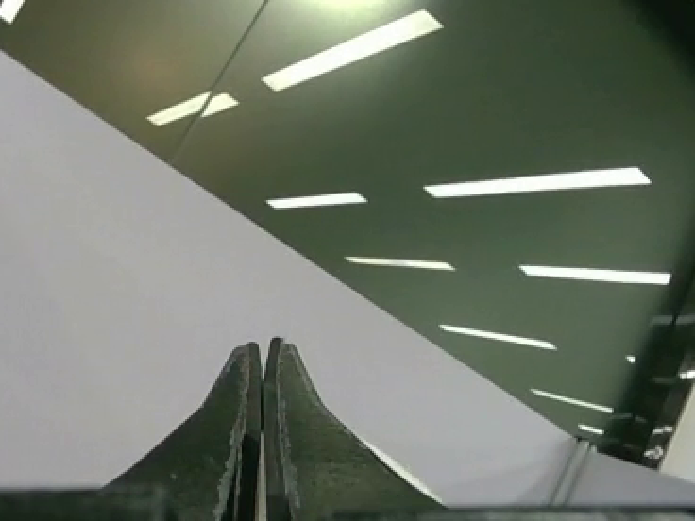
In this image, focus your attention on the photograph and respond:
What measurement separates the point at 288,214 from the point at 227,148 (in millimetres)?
189

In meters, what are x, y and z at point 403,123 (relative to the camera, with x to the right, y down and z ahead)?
(0.121, -0.308, 1.689)

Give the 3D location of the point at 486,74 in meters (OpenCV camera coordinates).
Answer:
(0.323, -0.440, 1.797)

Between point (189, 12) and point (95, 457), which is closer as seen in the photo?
point (95, 457)

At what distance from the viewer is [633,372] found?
6.791 ft

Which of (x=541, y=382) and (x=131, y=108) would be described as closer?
(x=131, y=108)

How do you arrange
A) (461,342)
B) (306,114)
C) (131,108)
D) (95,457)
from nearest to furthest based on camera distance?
(95,457), (131,108), (306,114), (461,342)

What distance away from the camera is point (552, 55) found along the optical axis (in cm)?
189.3

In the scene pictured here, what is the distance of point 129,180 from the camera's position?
2.968ft

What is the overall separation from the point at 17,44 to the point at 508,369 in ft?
4.337

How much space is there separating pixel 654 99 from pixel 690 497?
1.216m

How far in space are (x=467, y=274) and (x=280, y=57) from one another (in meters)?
0.672

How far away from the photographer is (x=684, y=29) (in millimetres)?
2121

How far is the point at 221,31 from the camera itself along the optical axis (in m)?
1.490

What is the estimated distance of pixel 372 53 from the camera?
5.394 ft

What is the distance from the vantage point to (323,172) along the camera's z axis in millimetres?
1596

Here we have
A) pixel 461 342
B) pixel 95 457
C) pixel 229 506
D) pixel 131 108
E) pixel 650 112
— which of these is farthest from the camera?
pixel 650 112

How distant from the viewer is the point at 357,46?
5.327ft

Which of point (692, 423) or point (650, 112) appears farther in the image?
point (650, 112)

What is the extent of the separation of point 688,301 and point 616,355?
242mm

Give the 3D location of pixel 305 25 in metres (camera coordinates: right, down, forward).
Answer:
(-0.092, -0.495, 1.559)

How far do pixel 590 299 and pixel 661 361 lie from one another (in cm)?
24.4

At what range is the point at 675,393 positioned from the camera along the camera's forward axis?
1.902 metres
